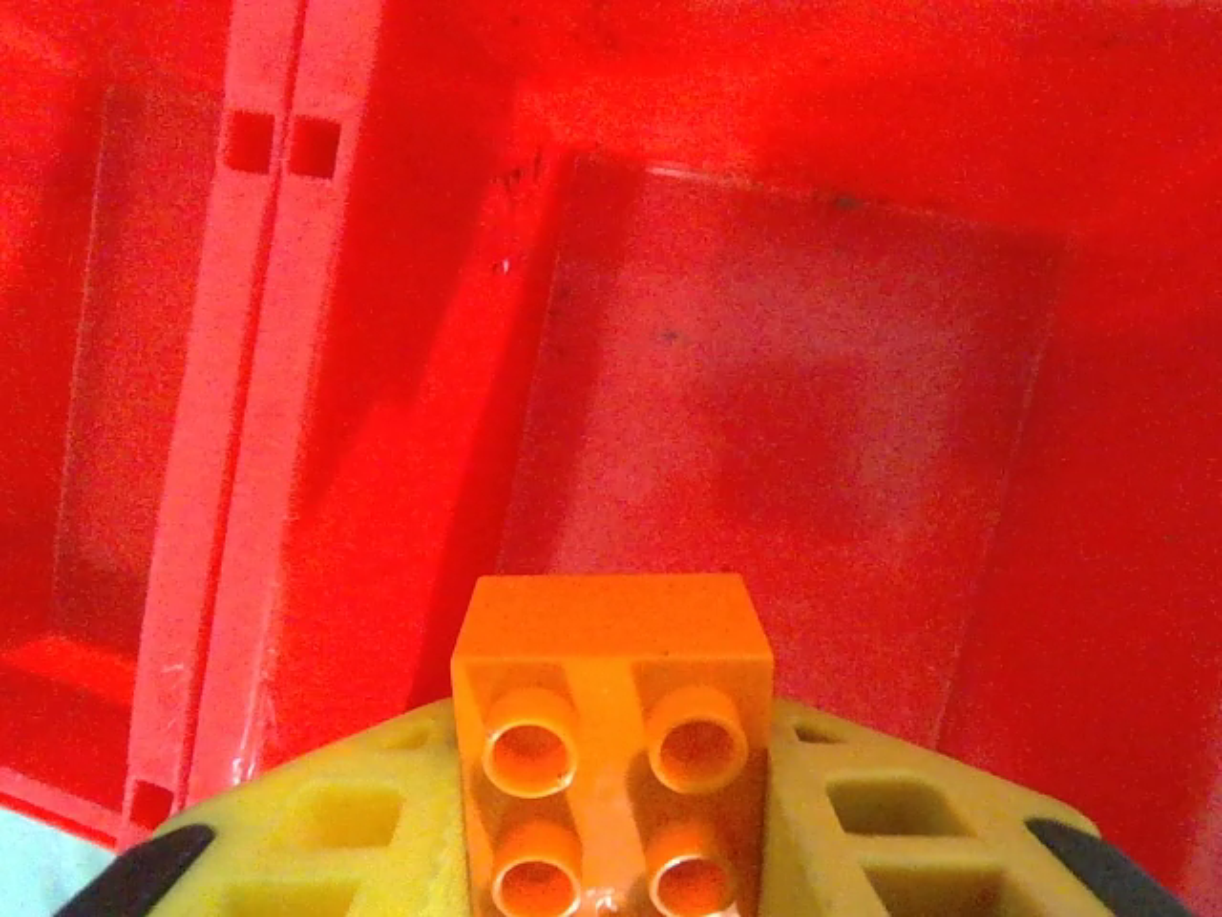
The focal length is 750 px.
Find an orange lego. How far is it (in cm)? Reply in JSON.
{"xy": [613, 696], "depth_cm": 7.2}
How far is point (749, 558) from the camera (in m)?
0.156
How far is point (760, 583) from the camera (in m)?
0.155
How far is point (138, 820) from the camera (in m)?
0.101
